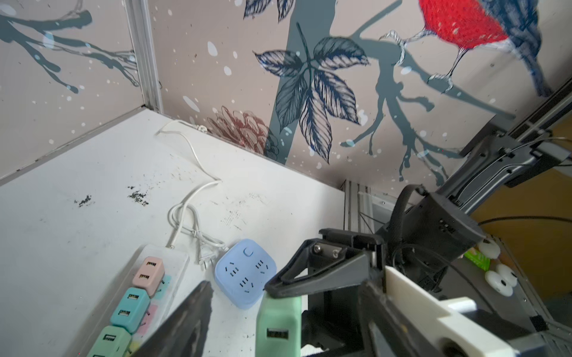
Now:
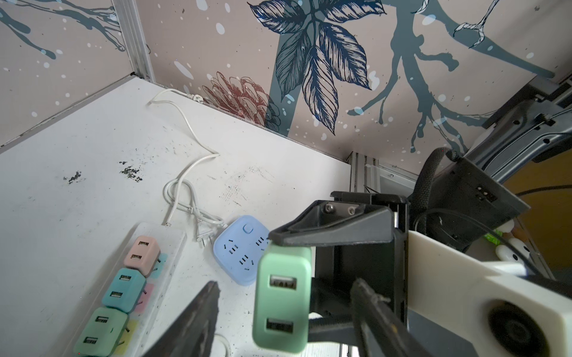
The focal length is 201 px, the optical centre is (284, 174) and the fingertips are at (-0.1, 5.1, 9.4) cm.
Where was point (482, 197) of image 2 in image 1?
[444, 229]
